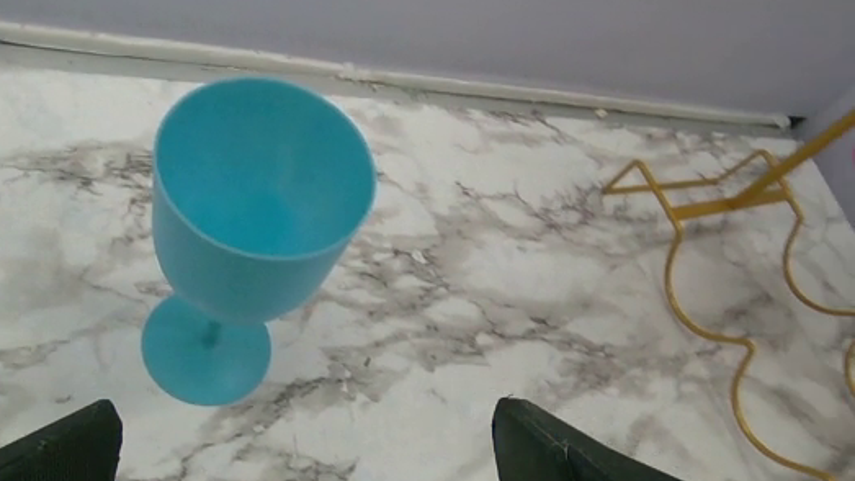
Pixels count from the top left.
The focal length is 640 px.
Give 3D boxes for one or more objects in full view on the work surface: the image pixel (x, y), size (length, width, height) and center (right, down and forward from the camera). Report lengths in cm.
1. blue plastic goblet: [260, 185], [8.3, 7.9, 16.5], [-9.3, 1.5, 29.5] cm

